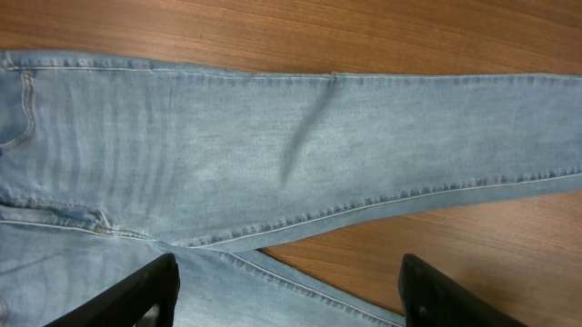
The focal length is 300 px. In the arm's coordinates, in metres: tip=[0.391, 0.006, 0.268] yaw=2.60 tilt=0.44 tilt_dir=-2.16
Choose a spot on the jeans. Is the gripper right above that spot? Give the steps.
Jeans: at (201, 163)
Going straight down, the gripper lands at: (286, 187)
Error right in the picture: about -0.106 m
Error up in the picture: about 0.031 m
Picture right, in the arm's axes = (cos(yaw), sin(yaw)) = (cos(2.60), sin(2.60)) = (-0.857, 0.516)
Picture up, in the arm's axes = (-sin(yaw), cos(yaw)) = (-0.516, -0.857)
Move = error right * picture right + error up * picture up = -0.106 * (-0.857, 0.516) + 0.031 * (-0.516, -0.857) = (0.075, -0.081) m
New position = tip + move = (0.391, 0.006) + (0.075, -0.081) = (0.466, -0.075) m
Length of the move = sqrt(0.075^2 + (-0.081)^2) = 0.110 m
Lined up (within 0.02 m)? 0.110 >= 0.02, so no
